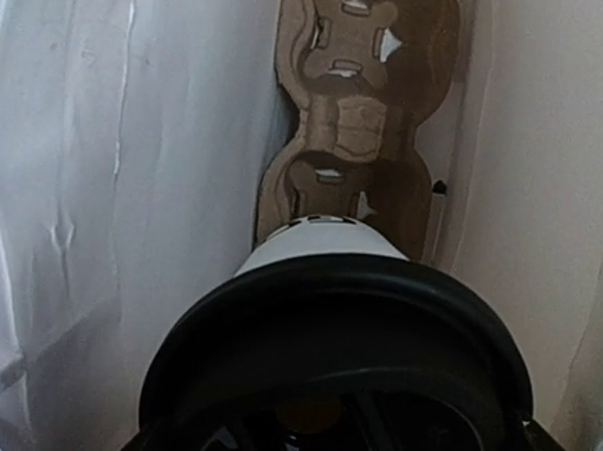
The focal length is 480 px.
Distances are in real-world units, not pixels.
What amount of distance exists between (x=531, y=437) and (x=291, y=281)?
0.181 ft

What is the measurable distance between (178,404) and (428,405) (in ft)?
0.151

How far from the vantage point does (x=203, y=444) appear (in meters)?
0.080

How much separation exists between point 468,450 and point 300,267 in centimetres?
4.8

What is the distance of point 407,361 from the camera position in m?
0.075

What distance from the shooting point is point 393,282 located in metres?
0.086

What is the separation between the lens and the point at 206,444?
80 millimetres

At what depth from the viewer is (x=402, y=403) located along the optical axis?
3.12 inches

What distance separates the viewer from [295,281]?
8.8 centimetres

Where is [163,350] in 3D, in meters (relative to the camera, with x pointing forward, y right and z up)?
(0.092, -0.028, -0.025)

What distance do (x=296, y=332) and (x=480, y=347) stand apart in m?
0.037

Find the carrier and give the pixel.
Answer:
[350,65]

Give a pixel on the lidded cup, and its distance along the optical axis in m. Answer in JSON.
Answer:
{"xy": [338, 385], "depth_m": 0.073}

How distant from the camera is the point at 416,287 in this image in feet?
0.283

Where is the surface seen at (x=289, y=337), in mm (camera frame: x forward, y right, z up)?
(82, -2, -20)

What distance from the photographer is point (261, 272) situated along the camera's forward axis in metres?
0.090
